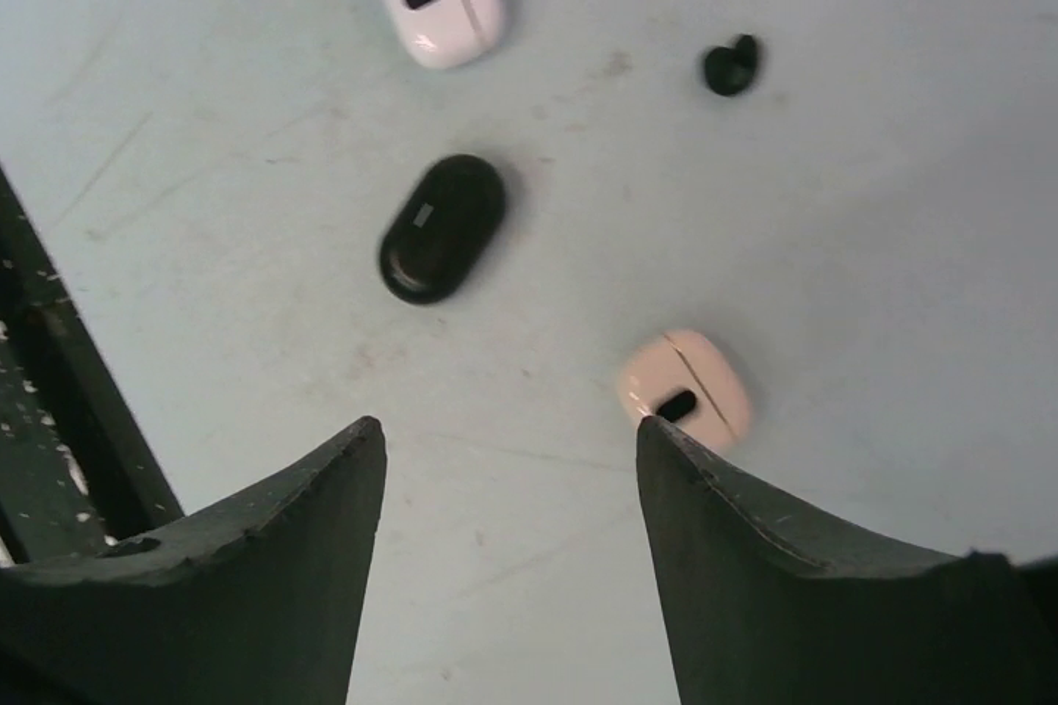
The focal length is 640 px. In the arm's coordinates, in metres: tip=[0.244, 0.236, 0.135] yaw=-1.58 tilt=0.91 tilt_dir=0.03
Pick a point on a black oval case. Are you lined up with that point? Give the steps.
Black oval case: at (451, 216)
Spot straight below the gripper: (526, 401)
Offset right in the image ≈ -0.029 m
Offset up in the image ≈ 0.076 m
Image right, in the arm's axes = (cos(yaw), sin(yaw)) = (cos(-1.58), sin(-1.58)) = (-0.009, -1.000)
Image up, in the arm's axes = (-sin(yaw), cos(yaw)) = (1.000, -0.009)
Move = offset right * image right + offset up * image up = -0.029 * (-0.009, -1.000) + 0.076 * (1.000, -0.009) = (0.076, 0.028) m
Target = tip + move = (0.244, 0.236) + (0.076, 0.028) = (0.320, 0.264) m
Length of the move = sqrt(0.076^2 + 0.028^2) = 0.081 m
Lined up (within 0.02 m)? 0.081 >= 0.02, so no
